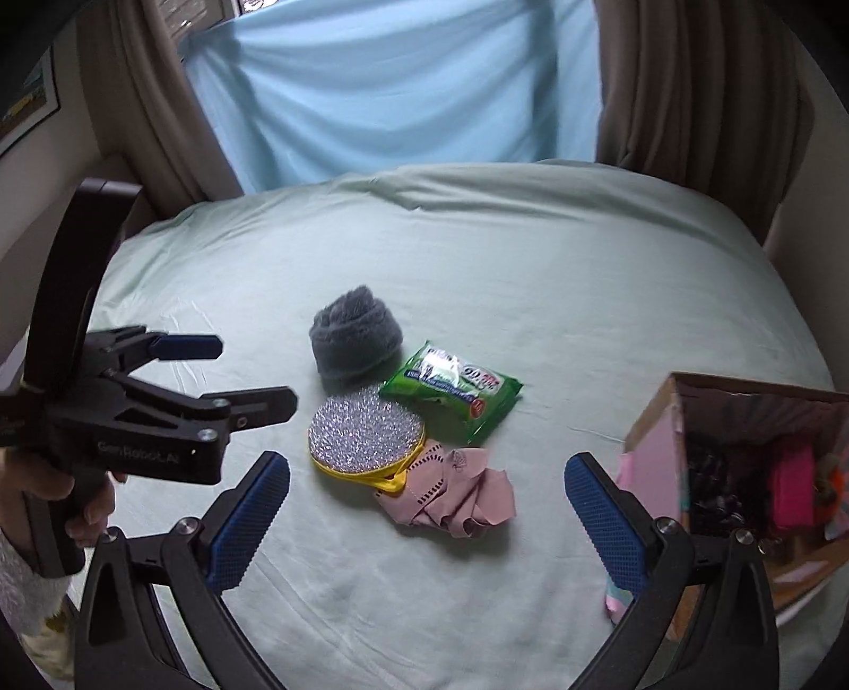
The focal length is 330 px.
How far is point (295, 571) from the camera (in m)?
0.21
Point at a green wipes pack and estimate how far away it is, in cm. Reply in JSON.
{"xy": [451, 393], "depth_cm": 25.5}
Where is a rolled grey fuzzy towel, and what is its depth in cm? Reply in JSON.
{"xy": [356, 335], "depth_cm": 28.5}
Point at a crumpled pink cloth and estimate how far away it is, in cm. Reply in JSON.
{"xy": [457, 499], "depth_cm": 21.3}
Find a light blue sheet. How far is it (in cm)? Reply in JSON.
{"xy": [372, 91], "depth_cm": 65.1}
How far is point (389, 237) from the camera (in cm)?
47.2
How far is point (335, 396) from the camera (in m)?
0.30
